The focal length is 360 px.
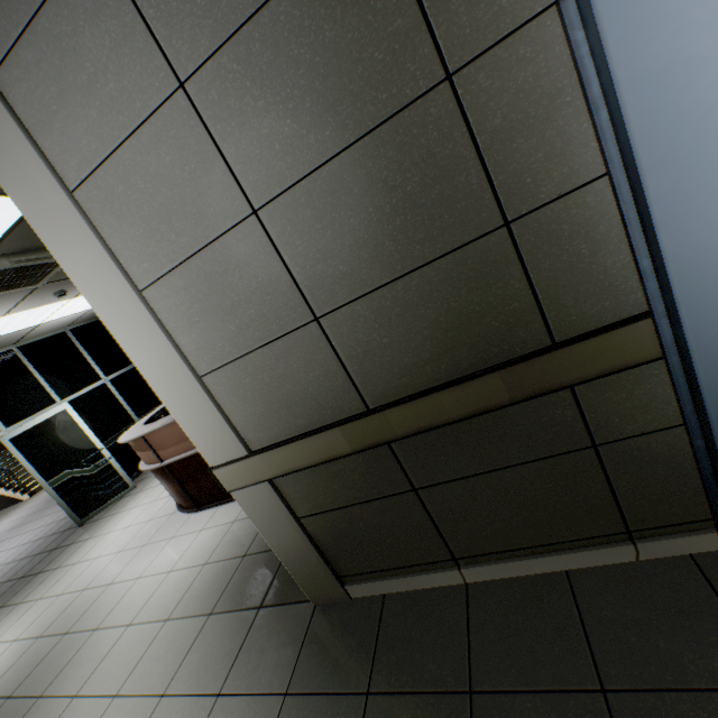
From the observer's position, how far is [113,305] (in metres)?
1.73

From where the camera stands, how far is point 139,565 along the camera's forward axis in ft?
12.9

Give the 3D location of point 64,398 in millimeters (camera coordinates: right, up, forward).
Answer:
(-5608, -758, 6836)

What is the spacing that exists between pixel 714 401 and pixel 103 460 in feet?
26.4

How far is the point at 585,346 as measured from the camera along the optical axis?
1.29 metres

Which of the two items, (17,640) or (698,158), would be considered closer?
(698,158)

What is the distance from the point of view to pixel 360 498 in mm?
1900

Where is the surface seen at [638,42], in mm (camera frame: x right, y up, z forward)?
(653, 739, 837)

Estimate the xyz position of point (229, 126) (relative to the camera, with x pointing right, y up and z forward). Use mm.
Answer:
(-478, 858, 1323)

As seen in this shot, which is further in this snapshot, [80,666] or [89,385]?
[89,385]

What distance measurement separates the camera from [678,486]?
1.47m

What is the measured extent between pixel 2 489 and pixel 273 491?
52.8 ft

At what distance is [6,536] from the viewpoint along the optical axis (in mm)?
8594

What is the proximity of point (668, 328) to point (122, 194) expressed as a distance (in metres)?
2.09

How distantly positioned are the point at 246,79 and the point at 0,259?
3506mm

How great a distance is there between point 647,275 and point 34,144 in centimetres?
236

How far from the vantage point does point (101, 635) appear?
315 cm

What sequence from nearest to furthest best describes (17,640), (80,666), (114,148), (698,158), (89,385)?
1. (698,158)
2. (114,148)
3. (80,666)
4. (17,640)
5. (89,385)

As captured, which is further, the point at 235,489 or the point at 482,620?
the point at 235,489

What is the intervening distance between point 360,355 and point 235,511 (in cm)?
326

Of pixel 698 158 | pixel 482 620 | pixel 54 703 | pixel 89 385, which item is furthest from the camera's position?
pixel 89 385

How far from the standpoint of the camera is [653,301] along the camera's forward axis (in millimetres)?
1083

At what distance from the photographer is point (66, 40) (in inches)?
52.6
